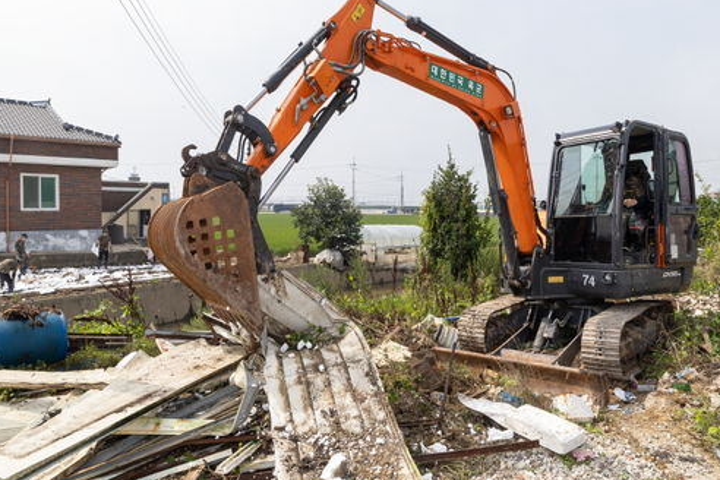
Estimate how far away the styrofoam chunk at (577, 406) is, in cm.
523.4
